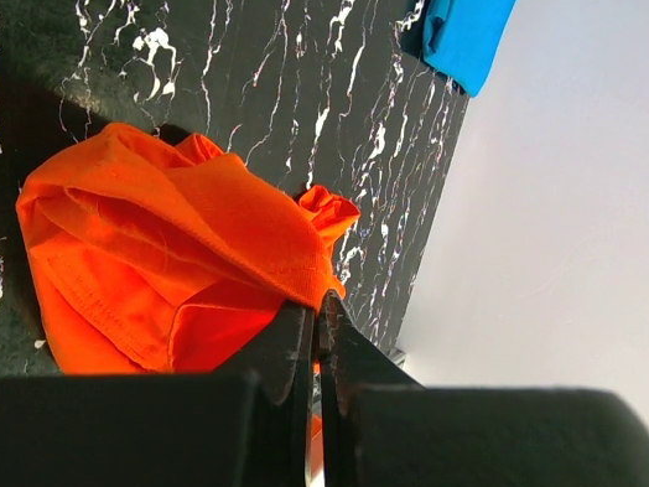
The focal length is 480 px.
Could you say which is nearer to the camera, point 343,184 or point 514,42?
point 343,184

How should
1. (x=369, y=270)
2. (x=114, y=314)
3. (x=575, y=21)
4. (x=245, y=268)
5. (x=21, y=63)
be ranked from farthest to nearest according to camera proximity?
(x=575, y=21) > (x=369, y=270) > (x=114, y=314) > (x=21, y=63) > (x=245, y=268)

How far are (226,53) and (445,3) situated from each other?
1.025 feet

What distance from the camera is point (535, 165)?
764 millimetres

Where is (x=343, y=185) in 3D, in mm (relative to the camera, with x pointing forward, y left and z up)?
(522, -21, 63)

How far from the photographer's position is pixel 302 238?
0.150 m

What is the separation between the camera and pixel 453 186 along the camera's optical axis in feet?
2.645

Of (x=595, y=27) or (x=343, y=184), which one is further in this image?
(x=595, y=27)

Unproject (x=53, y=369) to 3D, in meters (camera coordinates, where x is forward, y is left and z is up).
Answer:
(0.308, 0.173, -0.081)

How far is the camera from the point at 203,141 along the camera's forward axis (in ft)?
1.052

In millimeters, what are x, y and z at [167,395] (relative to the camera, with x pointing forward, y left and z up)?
(34, 11, -11)

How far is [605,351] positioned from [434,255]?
30.1cm

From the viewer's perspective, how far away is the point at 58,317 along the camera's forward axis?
27.0 cm

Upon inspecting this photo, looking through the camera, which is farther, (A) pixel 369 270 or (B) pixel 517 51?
(B) pixel 517 51

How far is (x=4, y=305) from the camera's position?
0.875ft

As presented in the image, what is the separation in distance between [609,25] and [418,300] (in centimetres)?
53.1

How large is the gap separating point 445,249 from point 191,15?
2.136ft

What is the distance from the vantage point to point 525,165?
2.531 feet

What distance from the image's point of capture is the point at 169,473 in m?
0.031

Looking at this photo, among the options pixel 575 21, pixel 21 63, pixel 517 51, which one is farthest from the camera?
pixel 517 51

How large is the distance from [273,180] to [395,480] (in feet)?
1.309

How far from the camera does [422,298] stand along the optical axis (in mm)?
898

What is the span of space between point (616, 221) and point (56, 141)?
2.432ft
